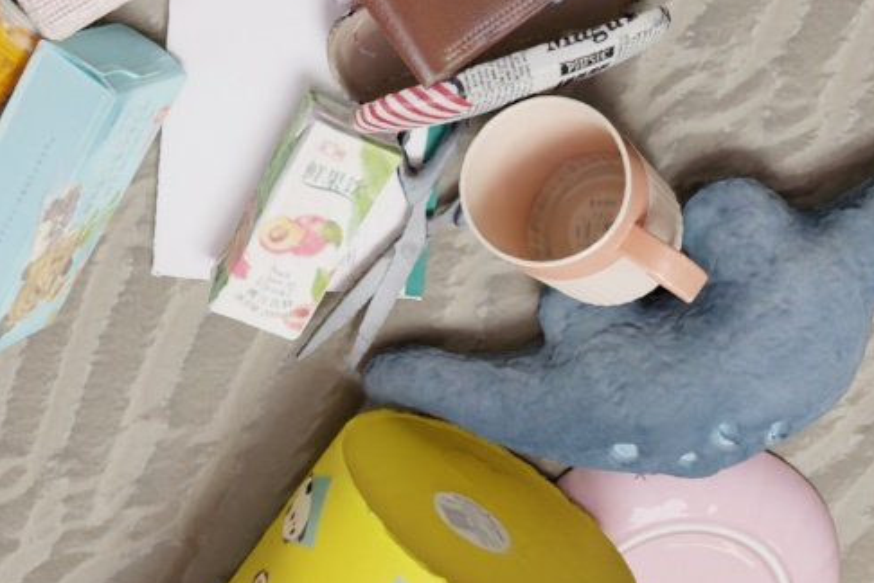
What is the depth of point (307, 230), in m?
0.83
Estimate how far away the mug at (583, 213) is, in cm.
80.1
